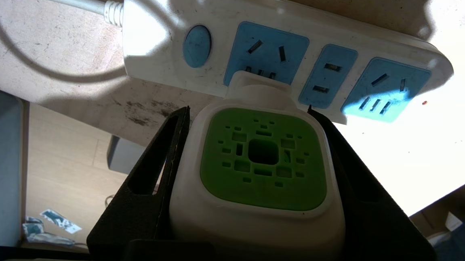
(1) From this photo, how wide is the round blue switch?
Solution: 1.3 centimetres
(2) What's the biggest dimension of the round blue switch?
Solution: 2.1 centimetres
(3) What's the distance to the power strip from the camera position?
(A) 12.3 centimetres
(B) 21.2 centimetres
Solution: (A) 12.3 centimetres
